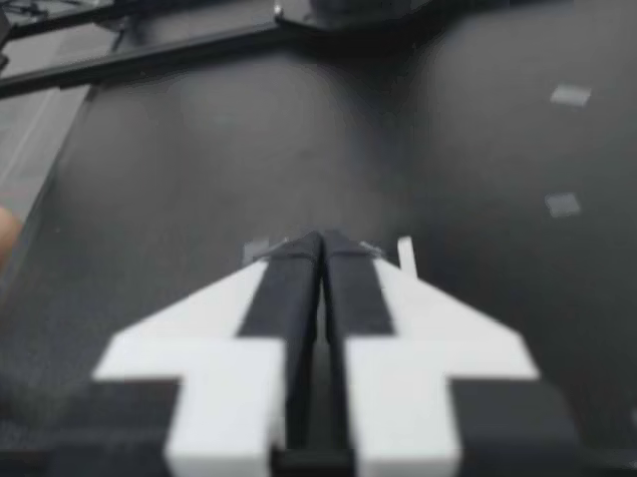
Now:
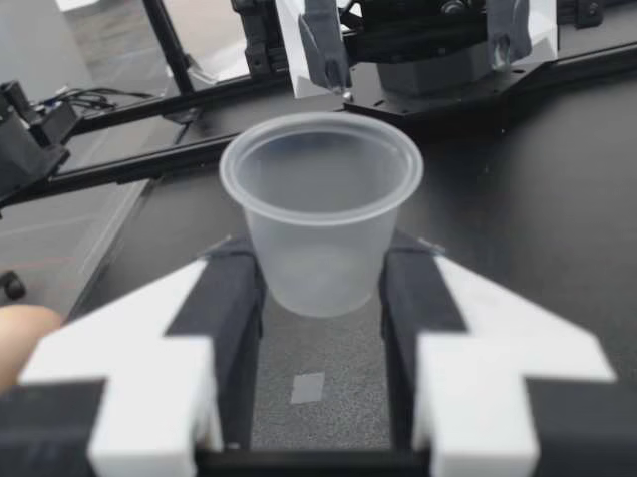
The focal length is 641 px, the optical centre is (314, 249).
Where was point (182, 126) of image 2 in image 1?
[117, 34]
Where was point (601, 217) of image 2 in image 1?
[488, 121]
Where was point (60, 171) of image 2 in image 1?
[2, 76]
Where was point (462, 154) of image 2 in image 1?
[380, 66]
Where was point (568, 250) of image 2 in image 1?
[461, 147]
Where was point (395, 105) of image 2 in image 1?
[322, 20]
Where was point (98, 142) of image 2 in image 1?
[32, 49]
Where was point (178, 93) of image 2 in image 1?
[111, 2]
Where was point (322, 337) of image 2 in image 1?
[263, 219]
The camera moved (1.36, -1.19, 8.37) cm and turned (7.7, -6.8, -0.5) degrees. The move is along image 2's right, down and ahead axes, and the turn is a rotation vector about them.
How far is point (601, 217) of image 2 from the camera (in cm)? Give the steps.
In image 1: (488, 121)
Lens distortion: small
Corrected for the turn = (488, 121) rotated by (-7.7, 6.8, 0.5) degrees = (570, 207)
Parallax in x = 570 - 601 = -31 px
Pixels from centre = 570 - 314 = 256 px
Depth = (focal length * move right - pixels from centre * move ahead) / parallax = (641 * 1.36 - 256 * 8.37) / (-31) = (871.76 - 2142.72) / (-31) = -1270.96 / (-31) = 41.0 cm
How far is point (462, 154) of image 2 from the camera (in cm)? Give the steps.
In image 1: (380, 66)
Lens distortion: small
Corrected for the turn = (380, 66) rotated by (-7.7, 6.8, 0.5) degrees = (456, 155)
Parallax in x = 456 - 462 = -6 px, too small to triangulate
Depth: about 51.6 cm
